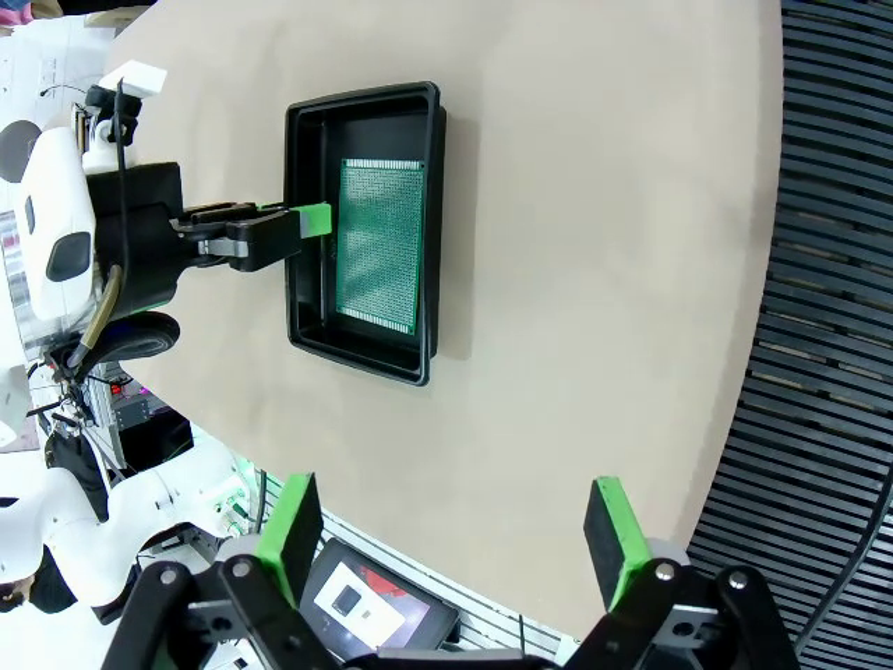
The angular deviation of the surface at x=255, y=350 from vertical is 90°.
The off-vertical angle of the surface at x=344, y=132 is 89°.
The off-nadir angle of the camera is 38°.
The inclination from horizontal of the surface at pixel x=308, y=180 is 85°.
